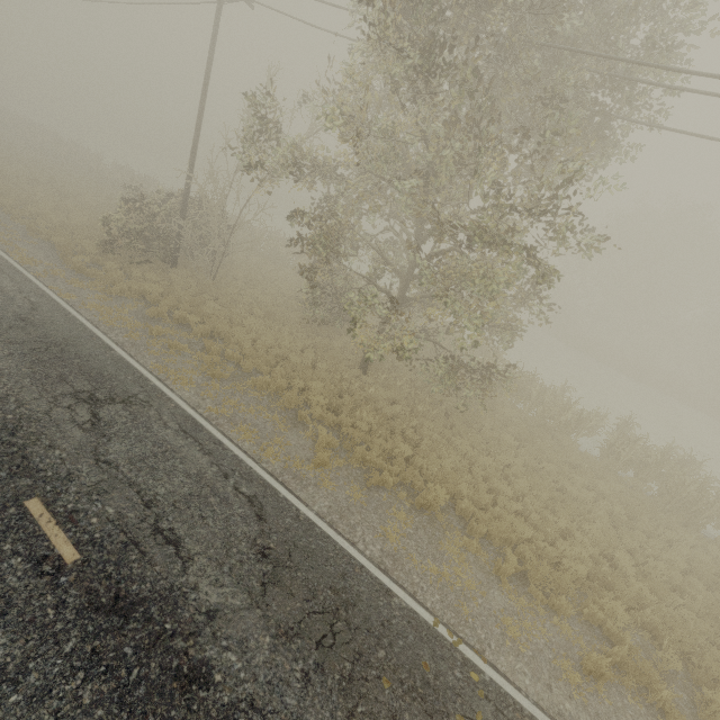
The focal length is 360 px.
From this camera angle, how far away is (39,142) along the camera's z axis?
34.2m

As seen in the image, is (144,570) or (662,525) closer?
(144,570)

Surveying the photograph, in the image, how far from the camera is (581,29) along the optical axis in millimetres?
8180

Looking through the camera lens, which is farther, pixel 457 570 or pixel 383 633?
pixel 457 570

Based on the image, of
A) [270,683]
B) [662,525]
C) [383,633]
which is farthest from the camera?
[662,525]

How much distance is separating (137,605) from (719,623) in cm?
1361

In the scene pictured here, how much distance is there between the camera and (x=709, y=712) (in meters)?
6.94

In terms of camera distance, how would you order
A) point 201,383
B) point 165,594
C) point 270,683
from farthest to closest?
1. point 201,383
2. point 165,594
3. point 270,683

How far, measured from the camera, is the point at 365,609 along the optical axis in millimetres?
6492

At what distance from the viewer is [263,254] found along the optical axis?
1042 inches

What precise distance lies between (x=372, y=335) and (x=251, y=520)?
564 centimetres

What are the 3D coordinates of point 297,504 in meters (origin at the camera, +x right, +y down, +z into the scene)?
(-1.40, 3.24, 8.06)

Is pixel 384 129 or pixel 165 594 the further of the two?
pixel 384 129

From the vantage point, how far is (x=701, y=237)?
33.3 metres

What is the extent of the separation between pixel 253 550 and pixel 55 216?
21827 mm

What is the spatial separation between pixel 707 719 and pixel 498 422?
9159mm

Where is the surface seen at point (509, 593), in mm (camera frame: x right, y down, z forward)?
(3322, 5203, 8023)

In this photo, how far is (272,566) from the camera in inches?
259

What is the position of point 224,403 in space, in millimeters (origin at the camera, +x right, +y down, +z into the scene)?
(-3922, 1253, 10414)

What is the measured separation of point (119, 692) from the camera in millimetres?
4508

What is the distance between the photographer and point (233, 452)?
8766 mm
